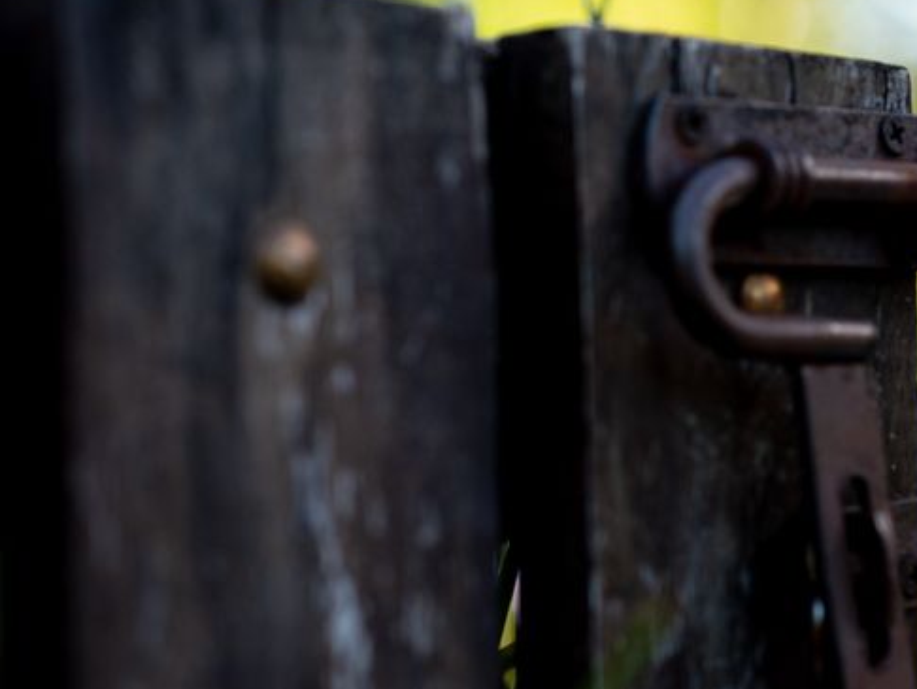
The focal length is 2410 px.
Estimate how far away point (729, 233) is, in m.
0.476
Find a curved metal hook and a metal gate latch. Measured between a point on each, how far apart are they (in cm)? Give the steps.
Curved metal hook: at (714, 293), depth ≈ 45.5 cm
Metal gate latch: at (842, 227), depth ≈ 49.4 cm
Difference across the image ≈ 3.2 cm
Depth difference = 49.4 - 45.5 = 3.9 cm
Distance = sqrt(difference across the image^2 + depth difference^2) = sqrt(3.2^2 + 3.9^2) = 5.0 cm
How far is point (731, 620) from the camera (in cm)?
48.0
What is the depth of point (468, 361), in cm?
44.9
